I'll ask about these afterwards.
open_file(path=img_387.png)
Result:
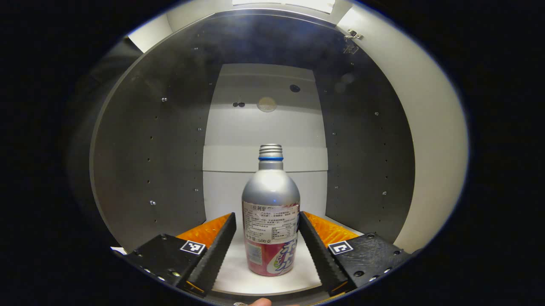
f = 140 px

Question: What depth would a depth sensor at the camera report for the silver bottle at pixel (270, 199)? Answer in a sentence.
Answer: The depth at the silver bottle at pixel (270, 199) is 11.0 cm.

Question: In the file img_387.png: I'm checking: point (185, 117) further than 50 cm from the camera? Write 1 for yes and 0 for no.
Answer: 0

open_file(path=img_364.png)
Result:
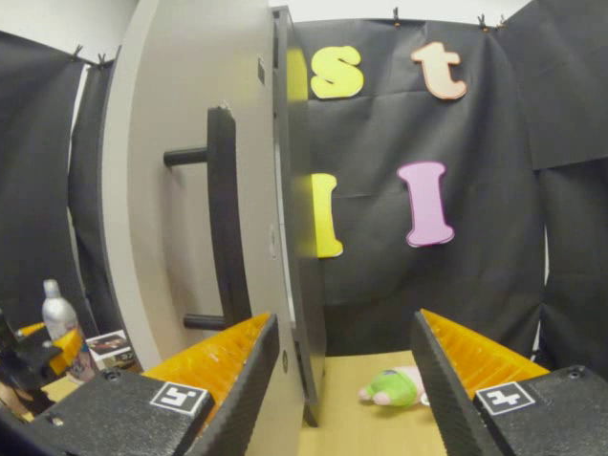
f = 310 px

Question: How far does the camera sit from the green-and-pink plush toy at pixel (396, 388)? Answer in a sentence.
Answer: From where the picture was taken, the green-and-pink plush toy at pixel (396, 388) is about 49.0 cm away.

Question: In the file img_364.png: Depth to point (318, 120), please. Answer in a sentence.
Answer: The estimated depth of point (318, 120) from the camera is 89.3 cm.

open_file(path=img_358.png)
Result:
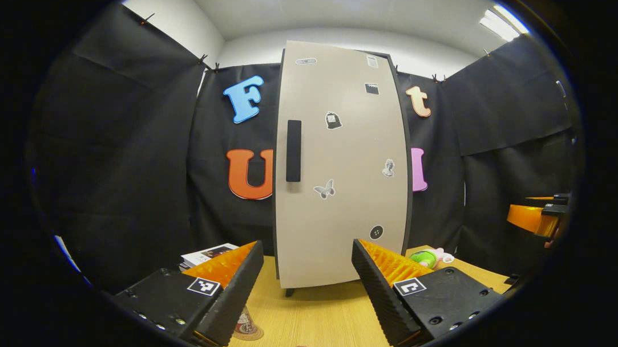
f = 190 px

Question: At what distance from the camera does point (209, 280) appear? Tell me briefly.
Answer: The camera is separated from point (209, 280) by 8.0 cm.

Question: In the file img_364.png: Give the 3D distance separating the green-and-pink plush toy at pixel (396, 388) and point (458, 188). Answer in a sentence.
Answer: The green-and-pink plush toy at pixel (396, 388) and point (458, 188) are 65.2 cm apart.

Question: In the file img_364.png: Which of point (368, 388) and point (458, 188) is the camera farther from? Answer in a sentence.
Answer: Depth comparison of point (368, 388) and point (458, 188): the farther is point (458, 188).

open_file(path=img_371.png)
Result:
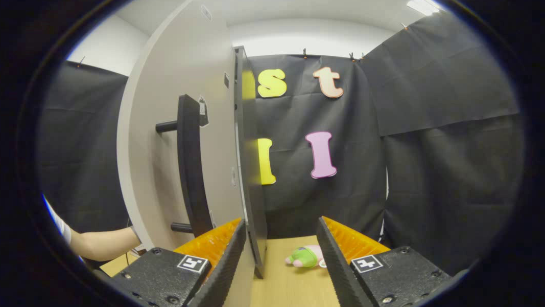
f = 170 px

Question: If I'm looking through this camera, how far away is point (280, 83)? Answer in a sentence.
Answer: Relative to the camera, point (280, 83) sits at a depth of 90.6 cm.

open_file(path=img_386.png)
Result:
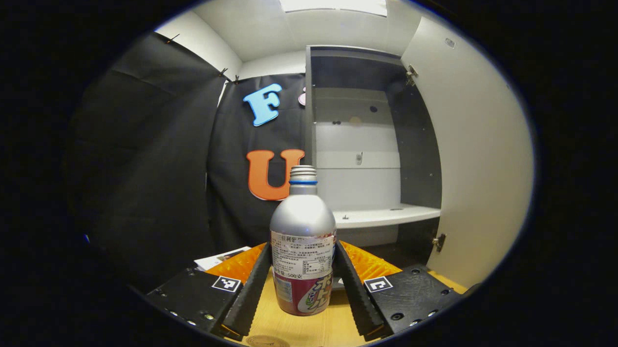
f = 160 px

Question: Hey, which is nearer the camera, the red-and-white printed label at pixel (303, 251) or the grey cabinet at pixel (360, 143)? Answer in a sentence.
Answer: In the depth comparison of the red-and-white printed label at pixel (303, 251) and the grey cabinet at pixel (360, 143), the closer one is the red-and-white printed label.

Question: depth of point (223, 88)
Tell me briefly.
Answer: The z-distance from the camera to point (223, 88) is 85.1 cm.

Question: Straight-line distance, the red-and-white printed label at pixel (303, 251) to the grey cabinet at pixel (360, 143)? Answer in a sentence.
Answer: The red-and-white printed label at pixel (303, 251) and the grey cabinet at pixel (360, 143) are 56.8 cm apart.

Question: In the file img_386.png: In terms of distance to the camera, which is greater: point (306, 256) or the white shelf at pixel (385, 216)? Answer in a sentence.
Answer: Of the pair point (306, 256) and the white shelf at pixel (385, 216), the one farther out is the white shelf at pixel (385, 216).

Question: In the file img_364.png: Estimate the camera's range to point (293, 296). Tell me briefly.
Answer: Point (293, 296) lies at roughly 44.1 cm from the camera.

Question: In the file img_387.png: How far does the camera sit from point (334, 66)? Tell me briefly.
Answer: From the lens, point (334, 66) is about 26.5 cm away.

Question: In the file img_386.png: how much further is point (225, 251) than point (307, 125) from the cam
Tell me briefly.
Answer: The extra depth of point (225, 251) over point (307, 125) is 38.2 cm.

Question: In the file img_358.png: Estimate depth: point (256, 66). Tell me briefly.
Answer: Point (256, 66) is at a depth of 106.2 cm.

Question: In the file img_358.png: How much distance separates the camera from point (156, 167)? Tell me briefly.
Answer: Measured from the camera, point (156, 167) is 67.7 cm away.

